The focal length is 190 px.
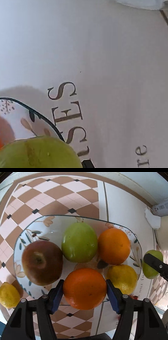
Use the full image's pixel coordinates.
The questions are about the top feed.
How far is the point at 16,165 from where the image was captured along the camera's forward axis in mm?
81

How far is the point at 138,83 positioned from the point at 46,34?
113 mm

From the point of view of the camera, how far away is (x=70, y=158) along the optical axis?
0.092 metres

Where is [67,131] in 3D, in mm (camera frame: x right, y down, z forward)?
(-15, 45, 174)

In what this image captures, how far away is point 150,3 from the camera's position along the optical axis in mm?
191

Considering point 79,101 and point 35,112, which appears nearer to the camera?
point 35,112

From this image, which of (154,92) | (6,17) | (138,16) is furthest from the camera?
(6,17)

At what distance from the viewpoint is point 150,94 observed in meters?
0.175

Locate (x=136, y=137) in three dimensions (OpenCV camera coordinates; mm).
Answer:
(51, 47, 166)

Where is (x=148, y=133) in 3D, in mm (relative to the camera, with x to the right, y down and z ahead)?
(63, 43, 165)

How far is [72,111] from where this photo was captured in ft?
0.587

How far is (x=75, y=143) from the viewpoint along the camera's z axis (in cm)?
17.0

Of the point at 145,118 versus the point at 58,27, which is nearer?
the point at 145,118

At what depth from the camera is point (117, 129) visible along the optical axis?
17.0cm

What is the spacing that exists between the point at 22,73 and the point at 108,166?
5.15 inches

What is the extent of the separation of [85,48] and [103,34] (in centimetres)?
2.6

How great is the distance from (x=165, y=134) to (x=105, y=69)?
0.087 metres

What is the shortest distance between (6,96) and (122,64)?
12.7 centimetres

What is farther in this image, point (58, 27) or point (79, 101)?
point (58, 27)

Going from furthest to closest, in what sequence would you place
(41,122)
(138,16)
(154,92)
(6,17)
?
(6,17), (138,16), (154,92), (41,122)

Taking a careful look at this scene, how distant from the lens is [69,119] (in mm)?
177

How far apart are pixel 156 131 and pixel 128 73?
6.1 cm

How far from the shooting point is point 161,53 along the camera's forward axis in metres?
0.184
